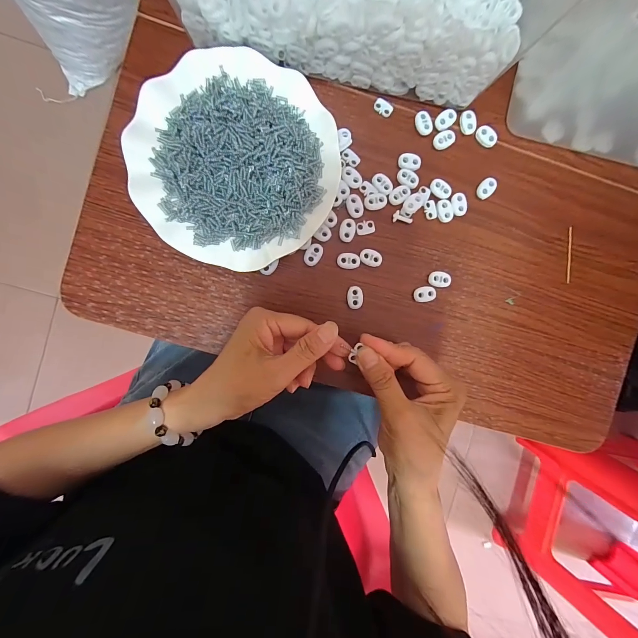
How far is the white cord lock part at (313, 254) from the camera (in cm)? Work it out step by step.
Endpoints: (318, 243), (307, 265)
Real size ≈ 2.5 cm
Size in pixels = √((318 − 307)² + (265 − 243)²) = 25 px
Focal length ≈ 300 px
Distance = focal length × real size ÷ size in pixels = 300 × 2.5 ÷ 25 = 30.0 cm
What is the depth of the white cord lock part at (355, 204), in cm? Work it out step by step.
Endpoints: (354, 193), (354, 218)
Real size ≈ 2.5 cm
Size in pixels = 218 − 193 = 25 px
Distance = focal length × real size ÷ size in pixels = 300 × 2.5 ÷ 25 = 30.0 cm
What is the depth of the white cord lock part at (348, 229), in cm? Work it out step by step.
Endpoints: (347, 218), (347, 242)
Real size ≈ 2.4 cm
Size in pixels = 242 − 218 = 24 px
Distance = focal length × real size ÷ size in pixels = 300 × 2.4 ÷ 24 = 30.0 cm
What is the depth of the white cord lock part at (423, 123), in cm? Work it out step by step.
Endpoints: (423, 110), (423, 136)
Real size ≈ 2.6 cm
Size in pixels = 136 − 110 = 26 px
Distance = focal length × real size ÷ size in pixels = 300 × 2.6 ÷ 26 = 30.0 cm
